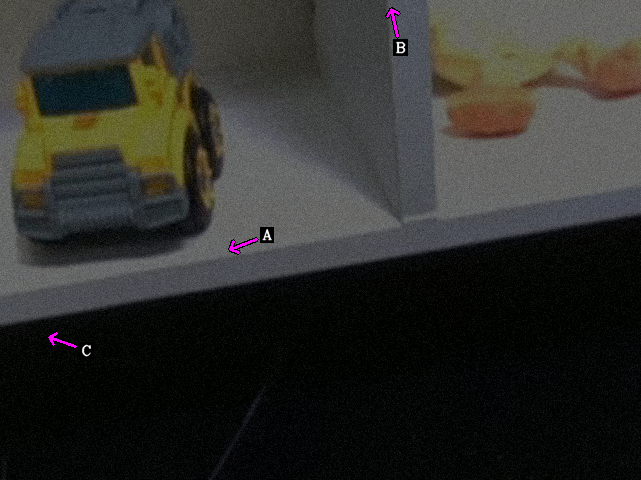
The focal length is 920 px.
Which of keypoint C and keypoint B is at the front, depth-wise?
Keypoint B.
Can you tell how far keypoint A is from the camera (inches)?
About 12.1in.
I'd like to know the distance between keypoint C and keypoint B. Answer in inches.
About 9.9in.
